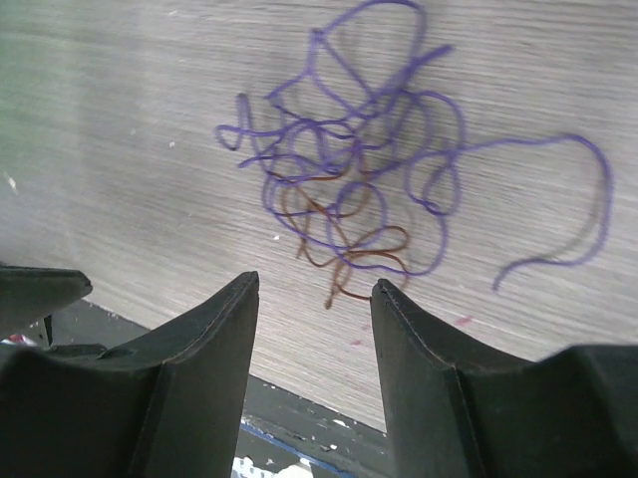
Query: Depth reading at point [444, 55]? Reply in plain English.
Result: The camera is 179 millimetres from point [444, 55].
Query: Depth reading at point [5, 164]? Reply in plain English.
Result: The camera is 340 millimetres from point [5, 164].
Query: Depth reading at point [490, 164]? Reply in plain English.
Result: The camera is 189 millimetres from point [490, 164].
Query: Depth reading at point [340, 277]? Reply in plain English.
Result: The camera is 246 millimetres from point [340, 277].
